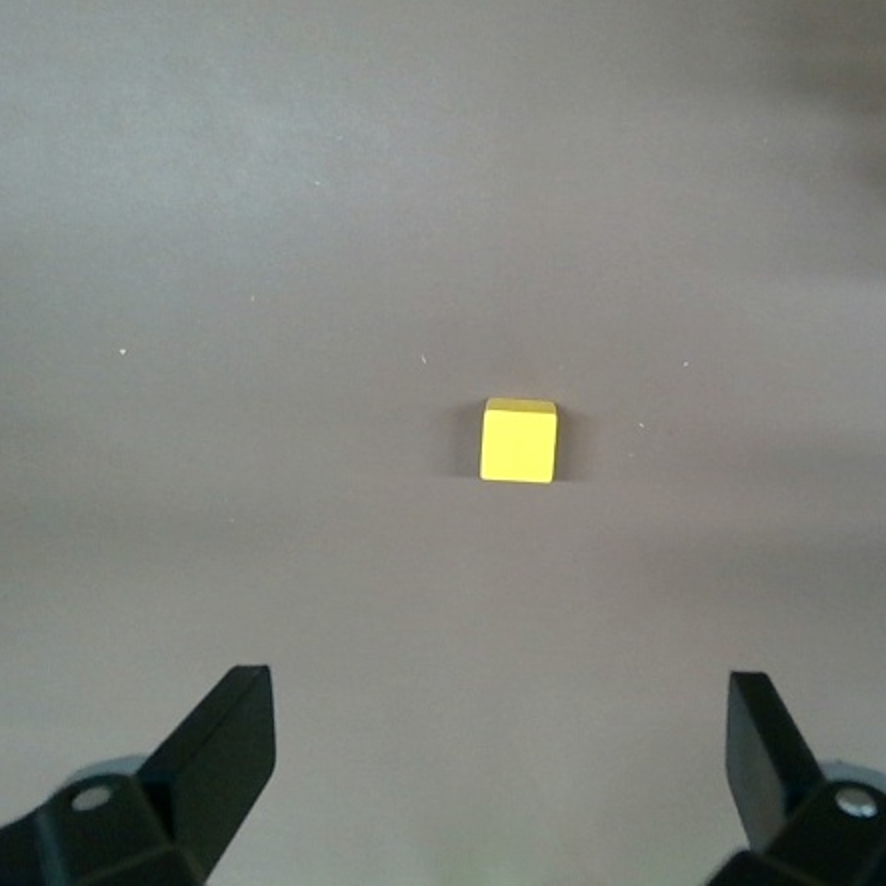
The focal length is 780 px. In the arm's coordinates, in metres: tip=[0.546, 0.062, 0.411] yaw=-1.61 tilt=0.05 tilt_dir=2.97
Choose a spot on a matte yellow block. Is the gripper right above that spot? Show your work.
Matte yellow block: at (521, 427)
Where the gripper would land: (541, 405)
Error right in the image ≈ -0.014 m
Error up in the image ≈ -0.012 m
Image right, in the arm's axes = (cos(yaw), sin(yaw)) = (cos(-1.61), sin(-1.61)) = (-0.039, -0.999)
Image up, in the arm's axes = (-sin(yaw), cos(yaw)) = (0.999, -0.039)
Move = error right × image right + error up × image up = -0.014 × (-0.039, -0.999) + (-0.012) × (0.999, -0.039) = (-0.011, 0.014) m
Goal = tip + move = (0.546, 0.062) + (-0.011, 0.014) = (0.535, 0.076) m
Length of the move = √((-0.011)² + 0.014²) = 0.018 m
Lined up (within 0.02 m)? 0.018 < 0.02, so yes
